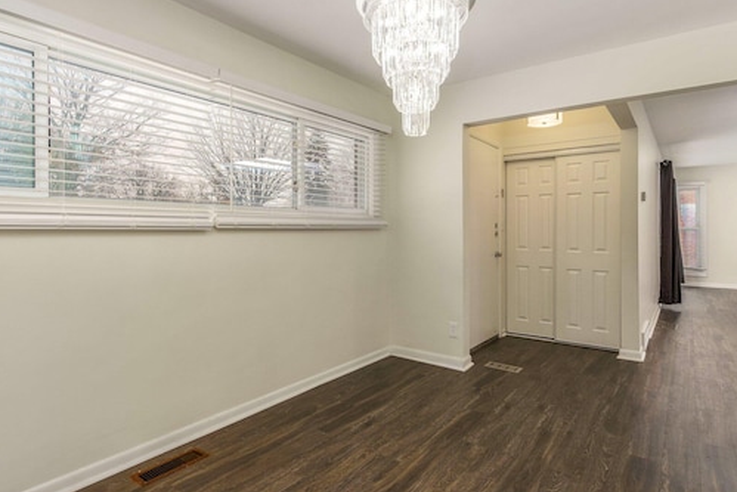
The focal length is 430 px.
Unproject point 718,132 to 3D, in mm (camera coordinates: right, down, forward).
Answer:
(4412, -1443, 5414)

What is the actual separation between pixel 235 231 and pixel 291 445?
1279mm

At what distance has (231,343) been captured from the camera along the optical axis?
103 inches

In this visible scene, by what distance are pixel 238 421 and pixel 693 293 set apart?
28.6 ft

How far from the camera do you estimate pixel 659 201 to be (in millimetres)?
6869

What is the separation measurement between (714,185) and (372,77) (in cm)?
844

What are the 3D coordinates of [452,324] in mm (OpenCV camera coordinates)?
(714, 660, 3682)

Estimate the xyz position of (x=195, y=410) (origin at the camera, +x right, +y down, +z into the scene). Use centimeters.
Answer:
(-98, 93, 245)

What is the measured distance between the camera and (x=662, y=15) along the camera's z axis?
2399 millimetres

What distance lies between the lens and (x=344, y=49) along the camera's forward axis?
2.88m

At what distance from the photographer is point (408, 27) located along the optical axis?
1333 mm

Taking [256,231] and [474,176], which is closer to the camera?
[256,231]

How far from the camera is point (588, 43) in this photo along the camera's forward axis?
2772 millimetres

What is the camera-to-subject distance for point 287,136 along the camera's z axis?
2.97 metres

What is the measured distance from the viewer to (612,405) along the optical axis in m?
2.96

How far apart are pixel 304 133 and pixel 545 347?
313 centimetres

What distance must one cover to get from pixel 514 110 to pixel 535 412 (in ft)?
7.17

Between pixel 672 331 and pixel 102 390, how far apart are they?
18.9 feet

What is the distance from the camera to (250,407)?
275 centimetres

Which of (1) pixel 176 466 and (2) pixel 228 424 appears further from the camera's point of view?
(2) pixel 228 424

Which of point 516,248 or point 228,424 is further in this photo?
point 516,248

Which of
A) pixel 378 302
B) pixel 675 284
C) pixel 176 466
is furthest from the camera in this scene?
pixel 675 284

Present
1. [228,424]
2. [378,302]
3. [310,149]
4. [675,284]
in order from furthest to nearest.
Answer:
[675,284]
[378,302]
[310,149]
[228,424]
